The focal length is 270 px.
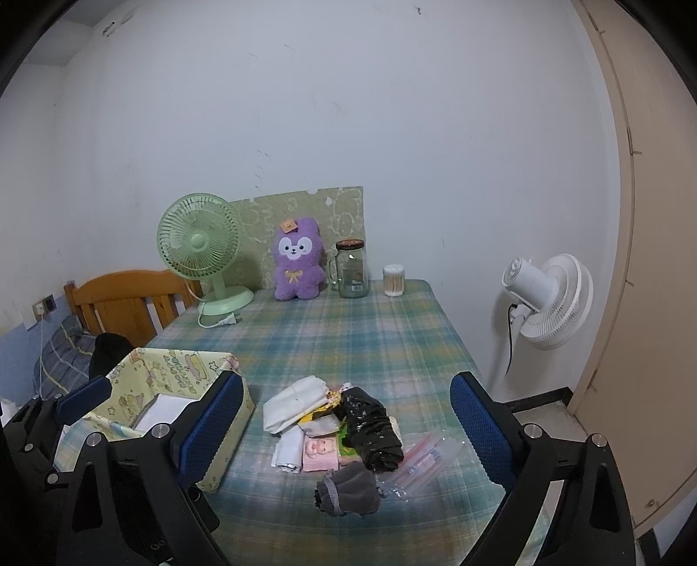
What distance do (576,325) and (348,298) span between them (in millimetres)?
608

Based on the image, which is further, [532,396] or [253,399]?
[532,396]

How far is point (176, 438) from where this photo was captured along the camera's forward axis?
2.45 inches

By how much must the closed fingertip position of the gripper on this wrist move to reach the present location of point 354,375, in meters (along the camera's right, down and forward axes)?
(0.011, 0.081, 0.280)

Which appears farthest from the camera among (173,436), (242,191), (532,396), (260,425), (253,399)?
(532,396)

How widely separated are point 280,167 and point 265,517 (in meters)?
0.76

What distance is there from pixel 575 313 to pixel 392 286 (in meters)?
0.49

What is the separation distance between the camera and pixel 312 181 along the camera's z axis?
683 millimetres

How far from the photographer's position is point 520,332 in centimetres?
66.5

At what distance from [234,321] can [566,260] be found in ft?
2.95

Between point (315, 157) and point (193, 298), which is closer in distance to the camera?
point (315, 157)

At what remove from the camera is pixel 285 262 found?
68.0cm

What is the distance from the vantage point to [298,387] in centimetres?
33.4

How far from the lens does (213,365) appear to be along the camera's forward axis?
1.027ft

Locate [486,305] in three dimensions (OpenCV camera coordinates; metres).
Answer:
(0.467, 0.021, 0.808)

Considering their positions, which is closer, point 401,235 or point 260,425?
point 260,425

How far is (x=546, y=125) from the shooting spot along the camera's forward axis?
55.4 centimetres

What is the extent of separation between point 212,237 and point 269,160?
11.08 inches

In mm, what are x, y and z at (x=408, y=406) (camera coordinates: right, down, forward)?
(84, 144, 335)

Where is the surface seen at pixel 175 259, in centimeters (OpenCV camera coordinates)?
(-40.9, -9.6, 54.5)

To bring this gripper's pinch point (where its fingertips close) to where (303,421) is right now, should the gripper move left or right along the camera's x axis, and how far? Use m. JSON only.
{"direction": "left", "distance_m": 0.050}

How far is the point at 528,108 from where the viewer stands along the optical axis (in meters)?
0.54

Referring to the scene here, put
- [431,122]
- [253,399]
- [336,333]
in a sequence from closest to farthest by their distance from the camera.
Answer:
[253,399] < [336,333] < [431,122]

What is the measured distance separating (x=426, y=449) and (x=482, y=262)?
0.67 m

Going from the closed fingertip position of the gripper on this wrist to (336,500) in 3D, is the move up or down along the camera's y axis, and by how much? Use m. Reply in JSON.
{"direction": "down", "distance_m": 0.141}

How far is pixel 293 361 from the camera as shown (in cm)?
45.4

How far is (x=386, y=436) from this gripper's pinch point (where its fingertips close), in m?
0.15
